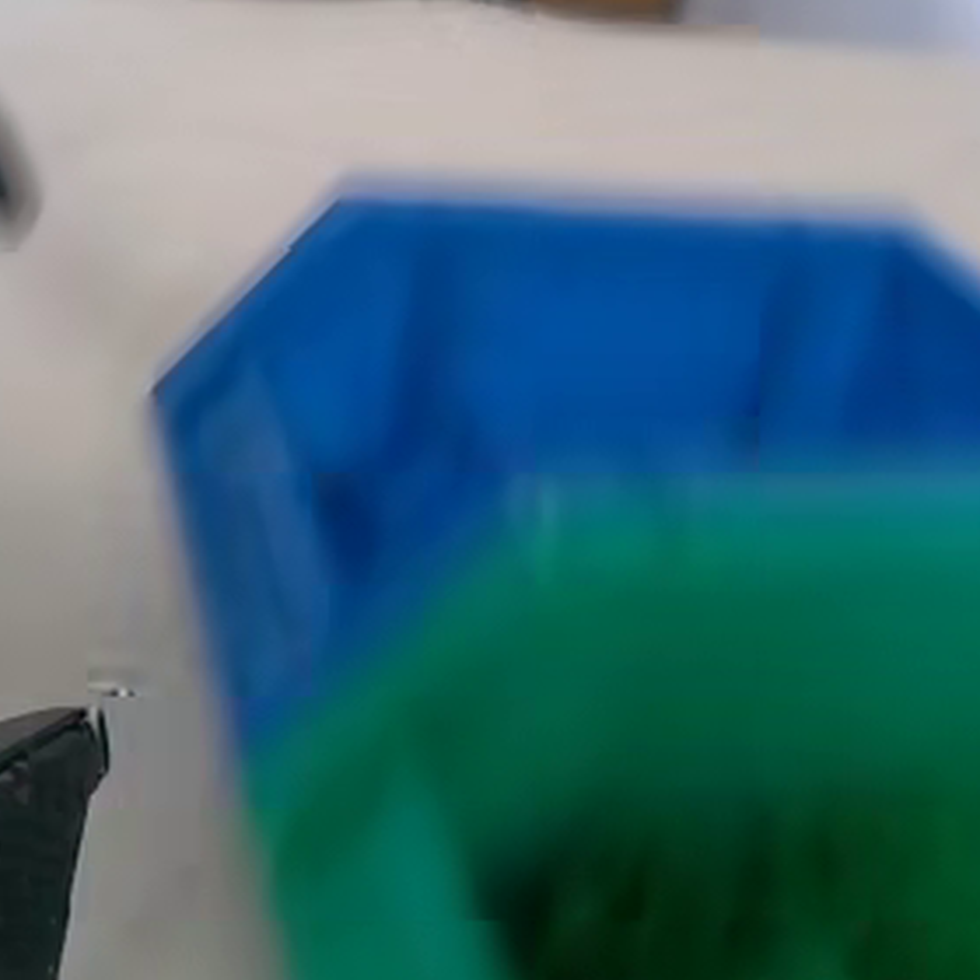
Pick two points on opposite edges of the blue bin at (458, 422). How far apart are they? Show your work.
Real size: about 17.9 cm
Opposite edges: (179, 507), (970, 269)
Apparent size = sqrt((970 - 179)^2 + (507 - 269)^2) = 826 px
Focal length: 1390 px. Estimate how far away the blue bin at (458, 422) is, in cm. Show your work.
Depth = focal length * real size / apparent size = 1390 * 17.9 / 826 = 30.1 cm
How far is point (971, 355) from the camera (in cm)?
29.7
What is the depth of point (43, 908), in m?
0.089
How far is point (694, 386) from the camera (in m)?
0.325
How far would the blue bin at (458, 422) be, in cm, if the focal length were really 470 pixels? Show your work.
Depth = focal length * real size / apparent size = 470 * 17.9 / 826 = 10.2 cm
